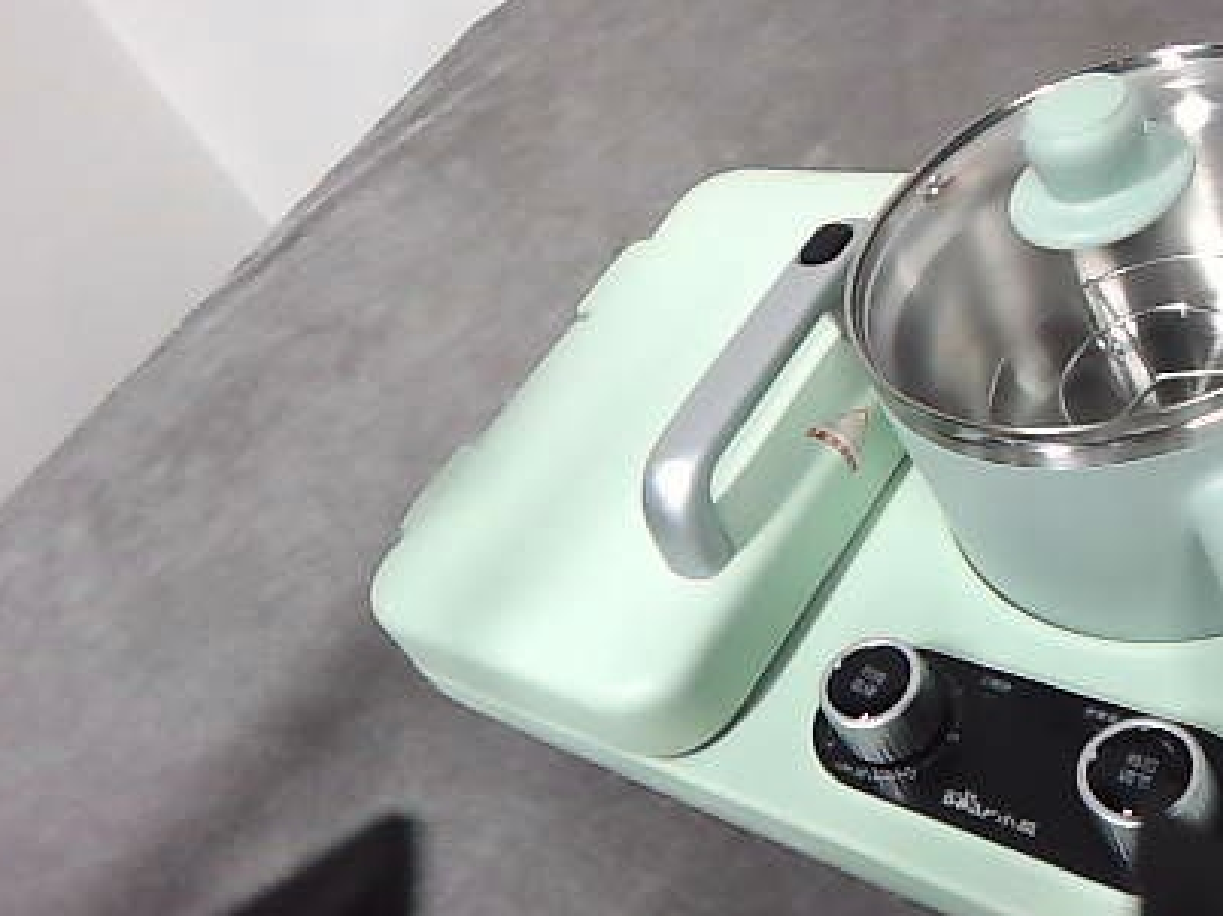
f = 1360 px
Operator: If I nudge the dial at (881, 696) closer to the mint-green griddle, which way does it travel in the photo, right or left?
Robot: left
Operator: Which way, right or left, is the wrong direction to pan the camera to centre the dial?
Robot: left
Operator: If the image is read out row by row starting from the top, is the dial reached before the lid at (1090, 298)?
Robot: no
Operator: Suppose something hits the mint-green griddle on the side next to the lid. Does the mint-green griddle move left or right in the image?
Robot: left
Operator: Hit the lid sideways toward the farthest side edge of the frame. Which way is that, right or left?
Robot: left
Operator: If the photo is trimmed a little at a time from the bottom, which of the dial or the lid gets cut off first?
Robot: the dial
